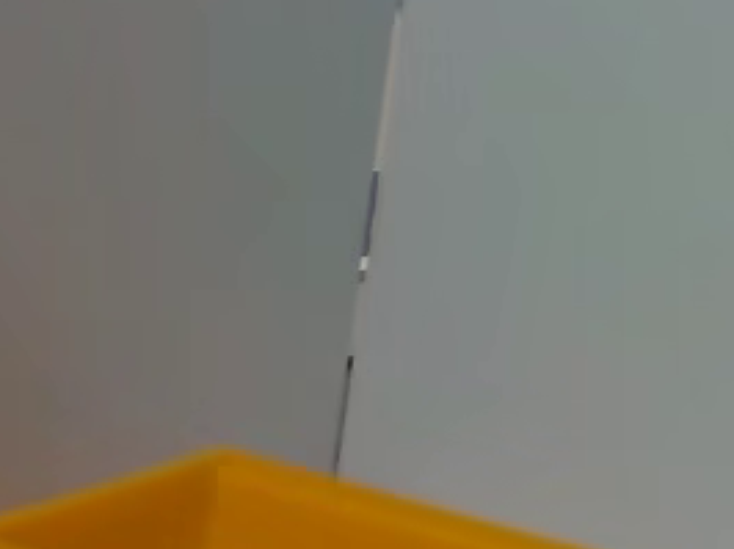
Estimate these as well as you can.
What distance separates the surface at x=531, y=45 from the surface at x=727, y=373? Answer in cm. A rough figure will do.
~19 cm.

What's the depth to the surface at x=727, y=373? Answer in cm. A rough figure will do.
~81 cm.

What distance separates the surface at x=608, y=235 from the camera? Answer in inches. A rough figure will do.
~32 in.

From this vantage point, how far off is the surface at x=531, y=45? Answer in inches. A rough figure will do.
~32 in.

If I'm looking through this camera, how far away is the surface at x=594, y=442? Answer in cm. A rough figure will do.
~83 cm.

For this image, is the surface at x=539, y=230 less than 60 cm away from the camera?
Nope.

